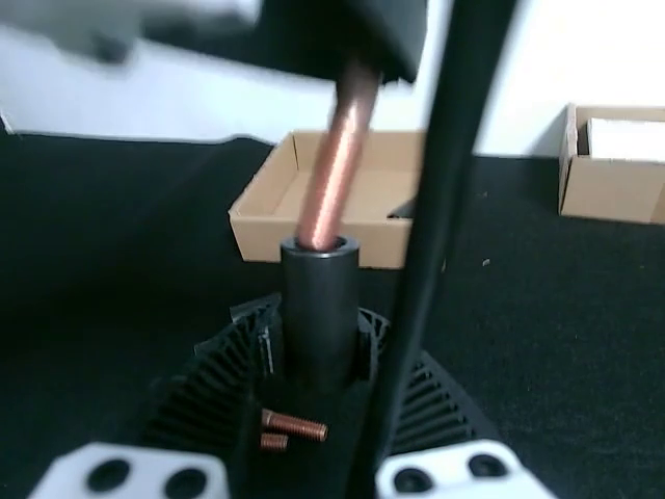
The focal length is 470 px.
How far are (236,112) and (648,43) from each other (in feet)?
1.219

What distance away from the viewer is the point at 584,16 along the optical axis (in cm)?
35.3

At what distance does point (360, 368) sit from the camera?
0.392 feet

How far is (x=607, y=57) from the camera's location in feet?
1.183

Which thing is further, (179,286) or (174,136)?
(174,136)

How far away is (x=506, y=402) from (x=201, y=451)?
0.591 feet

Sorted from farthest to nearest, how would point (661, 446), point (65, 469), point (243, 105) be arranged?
point (243, 105) → point (661, 446) → point (65, 469)

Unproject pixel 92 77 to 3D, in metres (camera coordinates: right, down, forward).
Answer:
(-0.269, -0.188, 0.546)

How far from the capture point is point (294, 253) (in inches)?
4.11

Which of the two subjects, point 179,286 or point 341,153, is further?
point 179,286

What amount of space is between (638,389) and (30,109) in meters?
0.697

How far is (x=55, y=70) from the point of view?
0.559 metres

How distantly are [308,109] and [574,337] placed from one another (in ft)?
1.084

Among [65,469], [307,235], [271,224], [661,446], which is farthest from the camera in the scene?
[271,224]

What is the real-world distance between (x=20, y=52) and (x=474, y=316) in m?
0.599

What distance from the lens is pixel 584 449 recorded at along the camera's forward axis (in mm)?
199

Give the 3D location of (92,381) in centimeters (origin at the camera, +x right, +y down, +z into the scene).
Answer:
(-12.6, 7.6, 25.6)

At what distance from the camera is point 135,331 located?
11.23 inches

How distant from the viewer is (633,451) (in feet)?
0.645

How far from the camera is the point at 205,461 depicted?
74mm

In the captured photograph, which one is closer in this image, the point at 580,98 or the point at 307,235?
the point at 307,235

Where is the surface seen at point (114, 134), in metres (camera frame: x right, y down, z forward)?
(-0.261, -0.131, 0.585)
